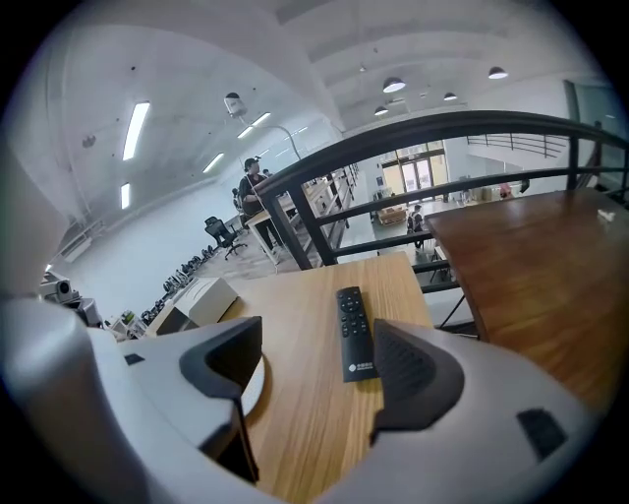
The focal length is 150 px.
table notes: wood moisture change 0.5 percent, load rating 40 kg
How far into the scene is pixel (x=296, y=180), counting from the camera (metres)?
About 0.51 m.

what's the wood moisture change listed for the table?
the table's wood moisture change is listed as 0.5 percent.

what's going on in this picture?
a gripper is reaching over a wooden table with a black remote on it, next to a dark railing in a big white room with people in the background.

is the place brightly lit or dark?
brightly lit

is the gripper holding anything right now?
nothing that i can see

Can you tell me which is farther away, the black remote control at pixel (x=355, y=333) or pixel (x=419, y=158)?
Pixel (x=419, y=158), by depth.

